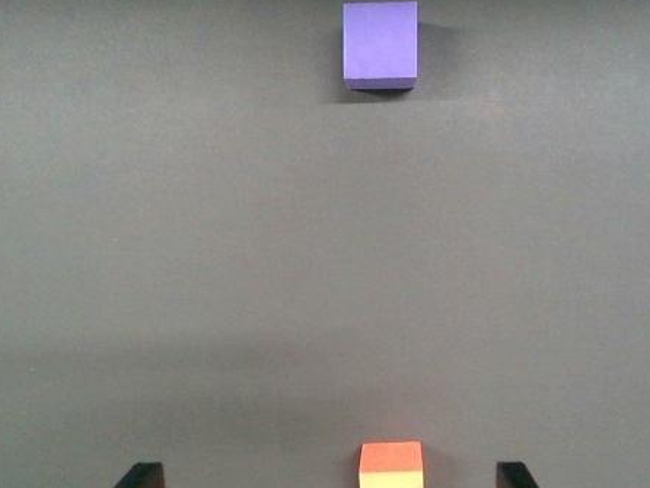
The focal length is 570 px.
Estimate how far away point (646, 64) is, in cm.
50.4
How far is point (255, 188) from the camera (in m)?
0.547
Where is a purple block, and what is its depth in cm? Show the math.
Location: (379, 29)
Opposite edges: (380, 3), (380, 89)
Apparent span = 89 − 3 = 86 px
Physical span ≈ 6.8 cm
Distance = focal length × physical span ÷ apparent span = 570 × 6.8 ÷ 86 = 45.1 cm
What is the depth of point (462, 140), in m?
0.526
